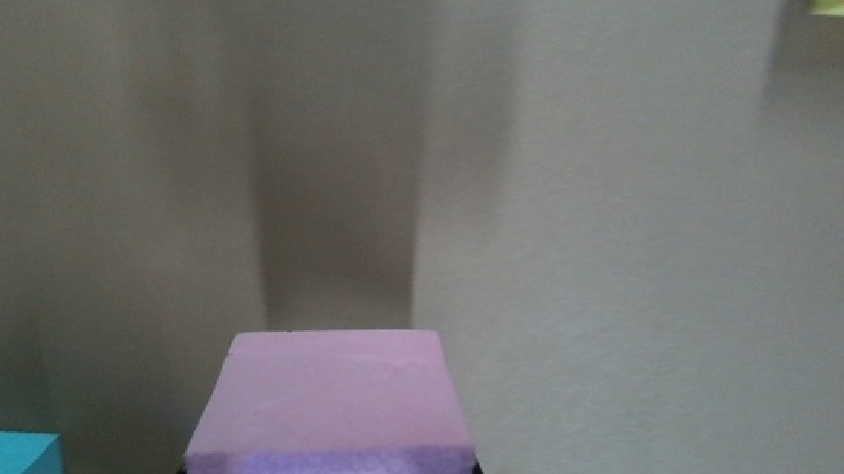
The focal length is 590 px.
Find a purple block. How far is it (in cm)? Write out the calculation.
Location: (329, 457)
Opposite edges: (188, 470), (470, 470)
Apparent size = 470 - 188 = 282 px
Actual size ≈ 5.8 cm
Depth = focal length · actual size / apparent size = 590 · 5.8 / 282 = 12.1 cm
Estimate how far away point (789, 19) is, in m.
0.199
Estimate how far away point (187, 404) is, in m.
0.269
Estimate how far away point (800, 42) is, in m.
0.200
